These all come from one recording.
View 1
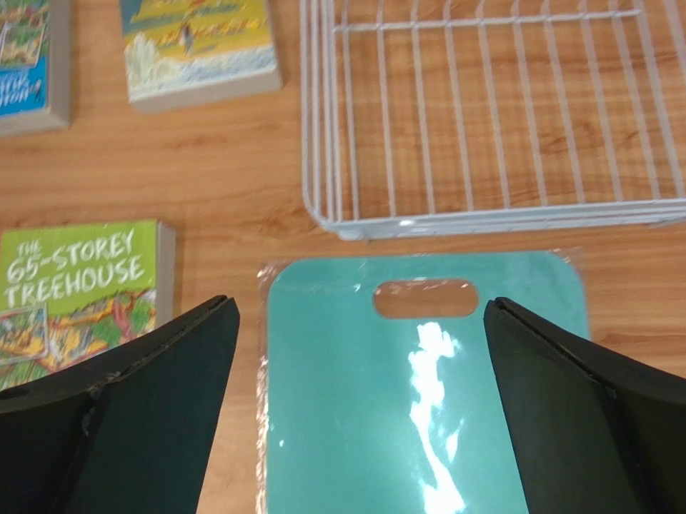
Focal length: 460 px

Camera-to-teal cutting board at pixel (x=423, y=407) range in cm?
34.9
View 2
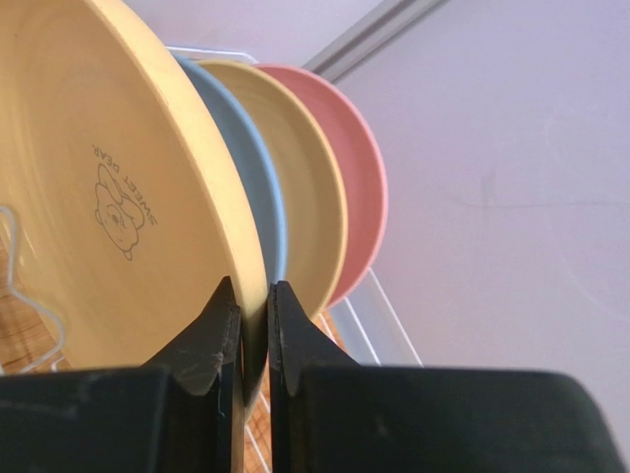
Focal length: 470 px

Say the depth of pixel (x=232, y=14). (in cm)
35.5
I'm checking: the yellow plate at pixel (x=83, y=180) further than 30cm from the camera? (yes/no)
No
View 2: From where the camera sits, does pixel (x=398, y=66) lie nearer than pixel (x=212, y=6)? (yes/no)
No
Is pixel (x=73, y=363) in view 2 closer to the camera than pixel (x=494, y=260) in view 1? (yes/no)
Yes
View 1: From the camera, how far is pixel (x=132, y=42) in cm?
40.1
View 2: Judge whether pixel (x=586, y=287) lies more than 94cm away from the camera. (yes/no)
No
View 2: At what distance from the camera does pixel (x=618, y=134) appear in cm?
42.2
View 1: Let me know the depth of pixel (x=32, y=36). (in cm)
40.2
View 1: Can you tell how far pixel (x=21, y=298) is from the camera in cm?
35.7
